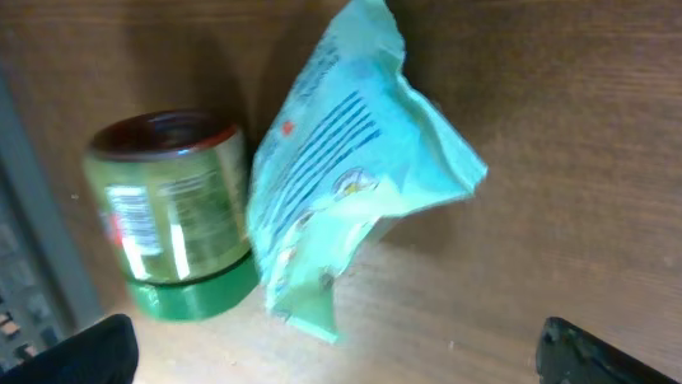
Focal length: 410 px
**Of the point at 208,102 and the point at 304,17, which sits deeper in the scene?**
point at 208,102

**What distance is there between the point at 10,274 and the point at 634,233 (inches)? Number only.**
17.6

**How much distance separates the camera from the point at 10,274 (inches)? Number only.**
14.0

**Compute the depth of the point at 5,177 in camera coordinates. [inches] Number only.**
13.6

**How far into the scene is the point at 593,243, counting from the camera (inches)? Number only.**
5.4

**The point at 593,243 and the point at 48,221: distance (inches)? Number only.**
17.2

**Please determine how far apart the point at 304,17 and the point at 5,177 are. [inches] Number only.**
13.2

**Estimate the camera's range to the point at 48,221. [inches] Number only.**
15.1

